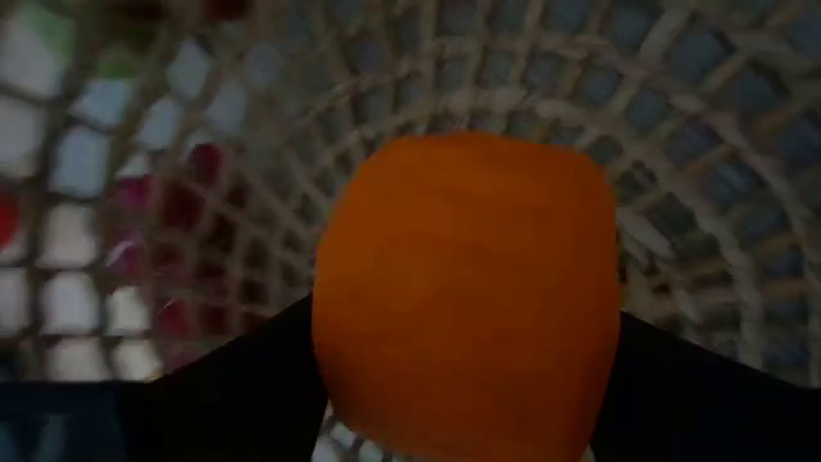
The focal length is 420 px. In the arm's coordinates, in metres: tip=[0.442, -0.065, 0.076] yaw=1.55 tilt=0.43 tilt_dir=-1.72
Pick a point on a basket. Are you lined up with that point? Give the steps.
Basket: pixel (671, 84)
Spot straight below the gripper: (452, 307)
Error right in the picture ~ 0.051 m
Error up in the picture ~ 0.059 m
Picture right, in the arm's axes = (cos(yaw), sin(yaw)) = (cos(1.55), sin(1.55)) = (0.021, 1.000)
Picture up, in the arm's axes = (-sin(yaw), cos(yaw)) = (-1.000, 0.021)
Move = error right * picture right + error up * picture up = 0.051 * (0.021, 1.000) + 0.059 * (-1.000, 0.021) = (-0.058, 0.052) m
Goal = tip + move = (0.442, -0.065) + (-0.058, 0.052) = (0.384, -0.013) m
Distance to move = sqrt((-0.058)**2 + 0.052**2) = 0.078 m
Lined up (within 0.02 m)? 0.078 >= 0.02, so no
